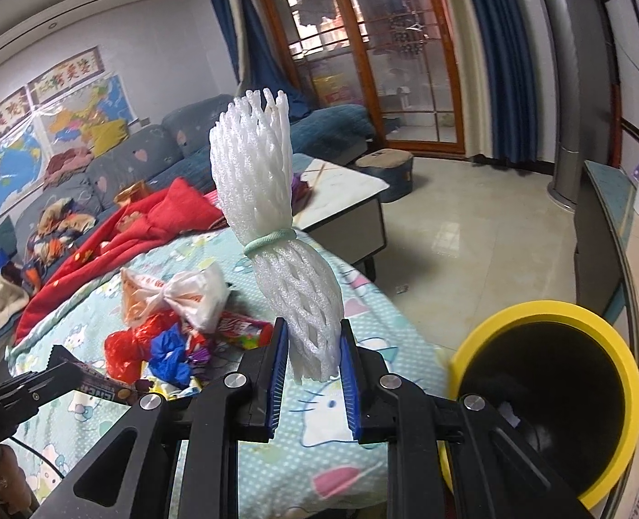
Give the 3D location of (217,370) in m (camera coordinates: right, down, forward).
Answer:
(-0.107, 0.117, 0.265)

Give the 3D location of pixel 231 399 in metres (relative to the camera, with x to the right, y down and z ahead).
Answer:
(-0.025, 0.040, 0.070)

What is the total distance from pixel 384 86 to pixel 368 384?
255.6 cm

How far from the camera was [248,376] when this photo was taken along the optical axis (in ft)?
0.261

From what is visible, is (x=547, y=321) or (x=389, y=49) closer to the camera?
(x=547, y=321)

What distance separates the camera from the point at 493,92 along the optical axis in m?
1.230

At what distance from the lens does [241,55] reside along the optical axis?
1964 mm

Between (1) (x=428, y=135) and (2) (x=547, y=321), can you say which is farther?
(1) (x=428, y=135)

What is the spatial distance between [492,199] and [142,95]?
3377 mm

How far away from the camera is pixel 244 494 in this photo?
15.3cm

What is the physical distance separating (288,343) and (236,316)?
0.638ft

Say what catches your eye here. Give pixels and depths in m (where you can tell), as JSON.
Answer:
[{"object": "low table", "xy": [342, 187], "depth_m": 0.889}, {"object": "sofa", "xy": [133, 160], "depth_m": 2.077}, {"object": "cabinet", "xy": [606, 214]}, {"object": "bin", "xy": [542, 310], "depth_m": 0.262}]

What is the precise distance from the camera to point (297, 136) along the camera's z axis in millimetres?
1660

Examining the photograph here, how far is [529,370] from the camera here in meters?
0.294

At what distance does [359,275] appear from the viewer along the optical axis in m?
0.364

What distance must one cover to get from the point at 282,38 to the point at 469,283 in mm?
2719

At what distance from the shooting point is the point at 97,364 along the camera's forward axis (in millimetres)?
303
